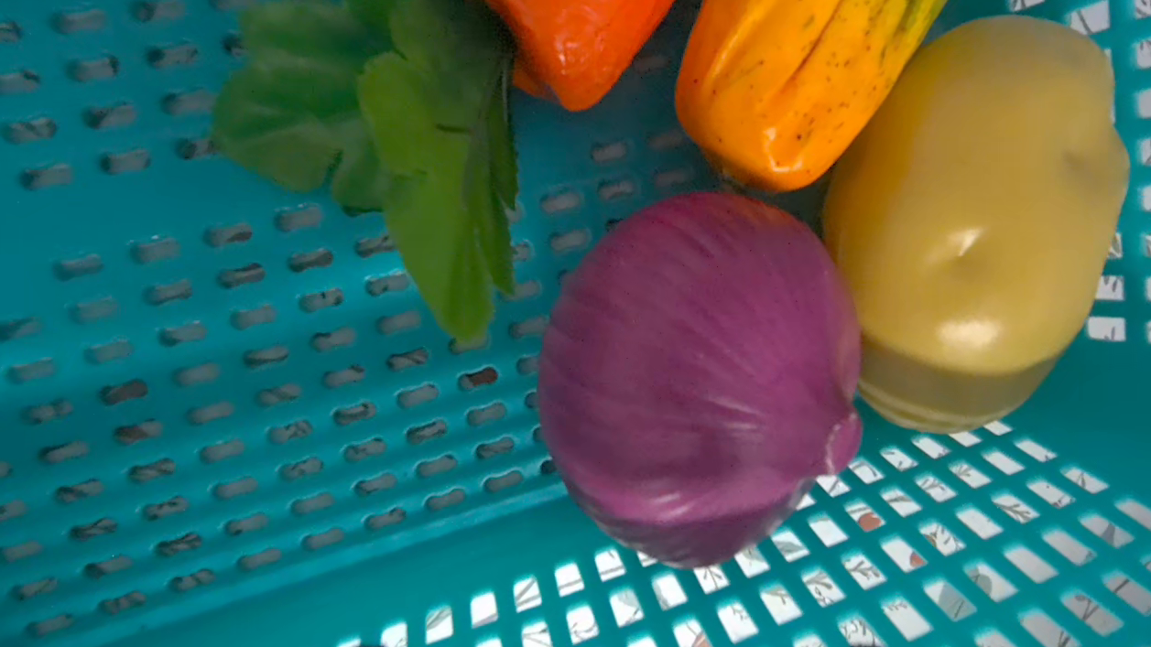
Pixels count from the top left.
With respect to the potato, the purple onion is positioned to the left in the frame.
Vertical direction of the potato from the purple onion in the frame: up
